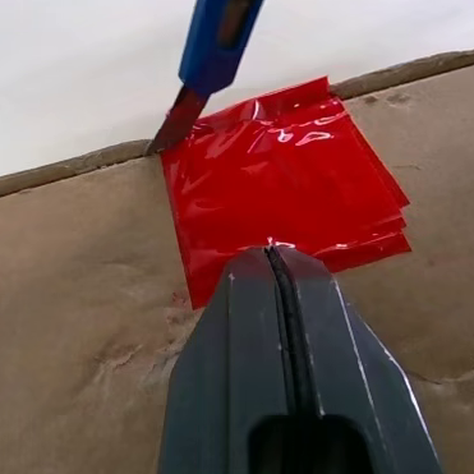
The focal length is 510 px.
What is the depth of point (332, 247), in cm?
10.6
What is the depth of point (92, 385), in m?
0.094
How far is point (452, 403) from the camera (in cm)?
8.4
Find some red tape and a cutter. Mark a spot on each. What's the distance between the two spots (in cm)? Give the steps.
Red tape: pixel (279, 185), depth ≈ 11.8 cm
Cutter: pixel (229, 1), depth ≈ 11.1 cm
Offset across the image ≈ 4.2 cm
Depth offset = 11.8 − 11.1 = 0.7 cm
Straight-line distance = √(offset across the image² + depth offset²) = √(4.2² + 0.7²) = 4.3 cm
